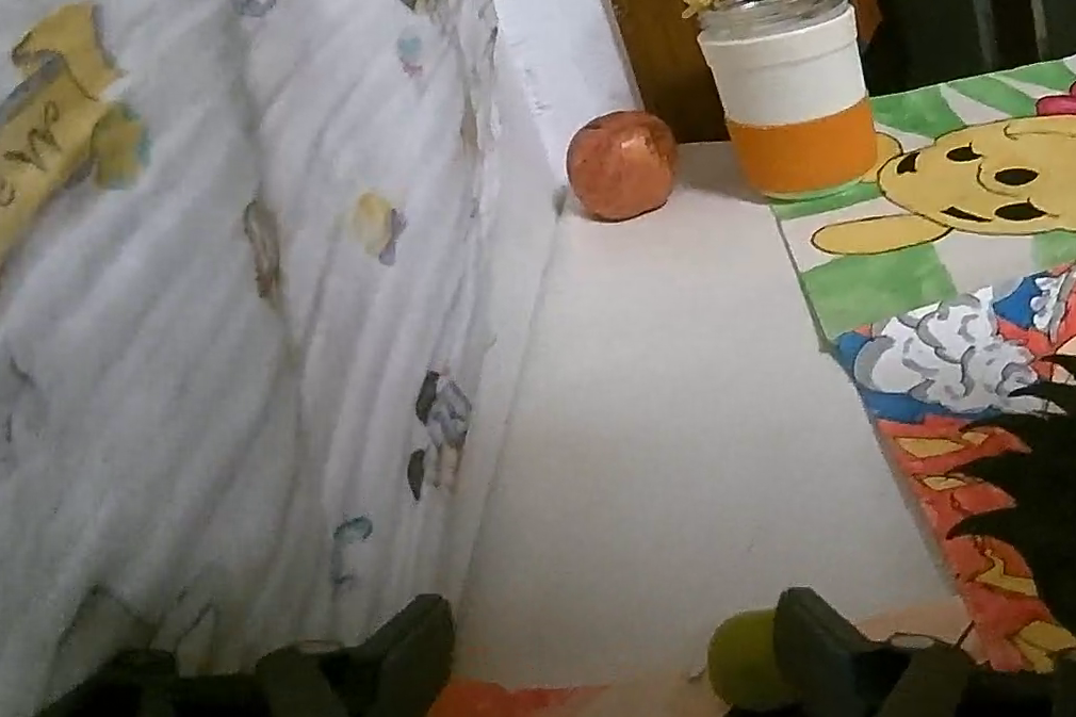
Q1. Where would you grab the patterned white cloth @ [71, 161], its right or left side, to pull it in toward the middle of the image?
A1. right

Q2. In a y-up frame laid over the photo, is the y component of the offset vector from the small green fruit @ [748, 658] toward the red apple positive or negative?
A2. positive

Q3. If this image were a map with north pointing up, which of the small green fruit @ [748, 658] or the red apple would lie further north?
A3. the red apple

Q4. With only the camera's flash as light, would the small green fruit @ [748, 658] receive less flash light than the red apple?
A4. no

